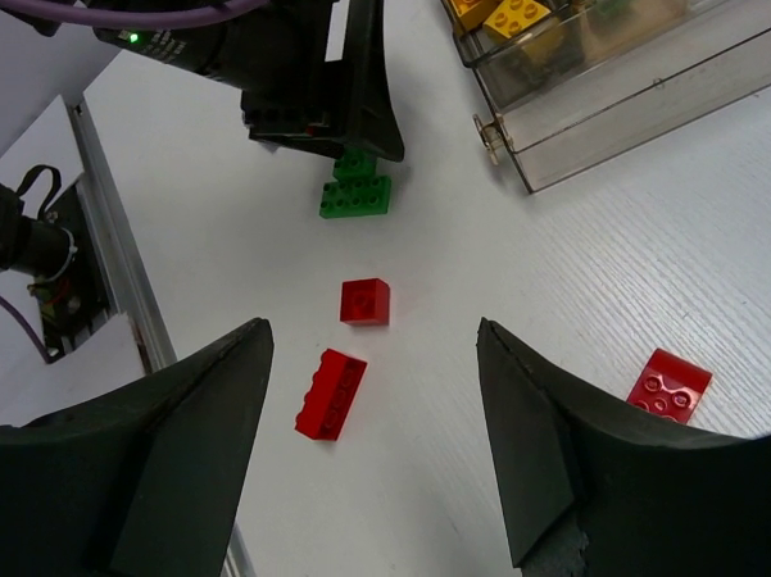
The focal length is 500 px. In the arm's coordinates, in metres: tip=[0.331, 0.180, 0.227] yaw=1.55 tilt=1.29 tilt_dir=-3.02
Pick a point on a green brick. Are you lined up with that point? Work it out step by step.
Green brick: pixel (359, 198)
Where the gripper would land if lowered straight down: (520, 411)
Error right in the picture ≈ -0.118 m
Error up in the picture ≈ 0.178 m
Picture right, in the arm's axes = (cos(yaw), sin(yaw)) = (cos(1.55), sin(1.55)) = (0.021, 1.000)
Picture up, in the arm's axes = (-sin(yaw), cos(yaw)) = (-1.000, 0.021)
Move = error right * picture right + error up * picture up = -0.118 * (0.021, 1.000) + 0.178 * (-1.000, 0.021) = (-0.180, -0.114) m
Goal = tip + move = (0.331, 0.180) + (-0.180, -0.114) = (0.151, 0.066) m
Length of the move = sqrt((-0.180)^2 + (-0.114)^2) = 0.213 m
Lined up (within 0.02 m)? 0.213 >= 0.02, so no
